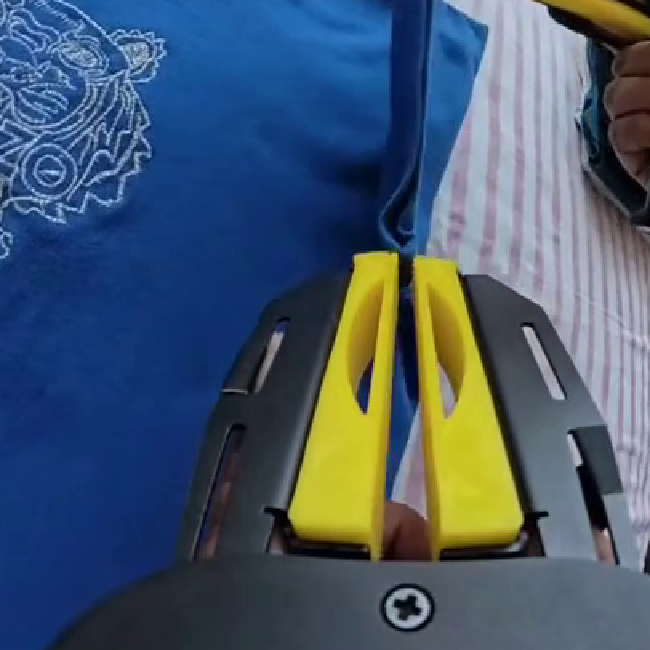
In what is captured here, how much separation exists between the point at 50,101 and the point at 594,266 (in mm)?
979

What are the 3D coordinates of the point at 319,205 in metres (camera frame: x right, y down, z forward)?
(-0.007, -0.122, 0.455)

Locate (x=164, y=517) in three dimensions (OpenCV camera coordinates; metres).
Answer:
(-0.134, 0.160, 0.349)

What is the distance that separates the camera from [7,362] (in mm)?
292

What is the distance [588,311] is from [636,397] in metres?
0.308

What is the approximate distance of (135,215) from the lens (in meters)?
0.351

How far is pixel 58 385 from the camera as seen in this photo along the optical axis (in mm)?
313

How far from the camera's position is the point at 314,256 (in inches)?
17.56

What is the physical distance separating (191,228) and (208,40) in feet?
0.659

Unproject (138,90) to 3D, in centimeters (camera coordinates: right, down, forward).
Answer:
(-17.3, -20.1, 35.2)

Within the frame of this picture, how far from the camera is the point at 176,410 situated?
36.4 cm

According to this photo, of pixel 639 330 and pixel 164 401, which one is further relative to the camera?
pixel 639 330

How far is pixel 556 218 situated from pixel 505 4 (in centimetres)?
51.5

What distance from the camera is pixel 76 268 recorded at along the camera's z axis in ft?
1.056

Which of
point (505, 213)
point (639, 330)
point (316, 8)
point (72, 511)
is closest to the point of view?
point (72, 511)

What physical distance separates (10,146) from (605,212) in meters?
1.152

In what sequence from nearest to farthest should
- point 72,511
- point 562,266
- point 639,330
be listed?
point 72,511 → point 562,266 → point 639,330

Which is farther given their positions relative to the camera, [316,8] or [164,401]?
[316,8]

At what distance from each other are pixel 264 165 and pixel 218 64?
11.6cm

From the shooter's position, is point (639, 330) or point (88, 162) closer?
point (88, 162)

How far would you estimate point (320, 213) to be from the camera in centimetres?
45.5

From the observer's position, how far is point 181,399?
14.47 inches

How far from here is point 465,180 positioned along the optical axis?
62.5 cm
